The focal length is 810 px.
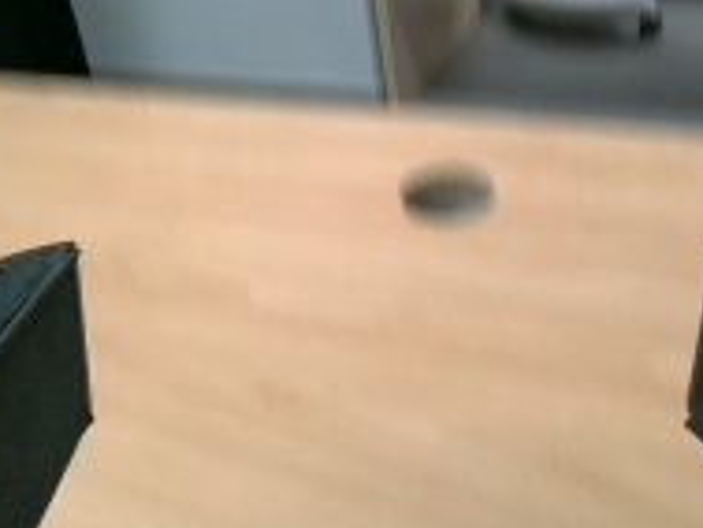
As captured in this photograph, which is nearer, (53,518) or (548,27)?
(53,518)

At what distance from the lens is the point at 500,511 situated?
10.56 inches

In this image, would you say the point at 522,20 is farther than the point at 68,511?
Yes

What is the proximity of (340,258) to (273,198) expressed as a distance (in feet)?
0.234

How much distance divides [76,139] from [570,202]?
0.325m

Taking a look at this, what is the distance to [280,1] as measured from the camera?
5.732 feet

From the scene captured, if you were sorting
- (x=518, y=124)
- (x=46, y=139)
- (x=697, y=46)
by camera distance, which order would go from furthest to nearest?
(x=697, y=46) → (x=46, y=139) → (x=518, y=124)

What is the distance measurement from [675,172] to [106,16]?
1.863 metres

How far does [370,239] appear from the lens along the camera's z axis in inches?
15.65

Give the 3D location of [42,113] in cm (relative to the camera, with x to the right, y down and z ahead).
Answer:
(-22.4, -11.0, 57.5)

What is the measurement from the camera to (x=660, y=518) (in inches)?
10.20

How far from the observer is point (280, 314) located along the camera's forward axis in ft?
1.186

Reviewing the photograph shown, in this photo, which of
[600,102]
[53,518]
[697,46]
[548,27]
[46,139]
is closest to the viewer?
[53,518]

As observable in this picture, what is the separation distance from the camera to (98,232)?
0.436 meters

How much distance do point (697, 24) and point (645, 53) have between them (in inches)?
7.96

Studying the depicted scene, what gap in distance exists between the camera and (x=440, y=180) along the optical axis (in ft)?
1.419

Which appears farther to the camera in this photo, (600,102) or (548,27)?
(548,27)

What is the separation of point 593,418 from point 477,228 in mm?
126

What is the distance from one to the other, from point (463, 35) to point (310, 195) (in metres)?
1.745

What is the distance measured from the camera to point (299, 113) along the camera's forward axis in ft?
1.705

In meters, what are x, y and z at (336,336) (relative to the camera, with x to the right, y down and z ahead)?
(-0.007, 0.030, 0.345)

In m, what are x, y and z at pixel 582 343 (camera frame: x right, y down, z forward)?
(0.091, 0.031, 0.323)

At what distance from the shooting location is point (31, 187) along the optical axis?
0.488m
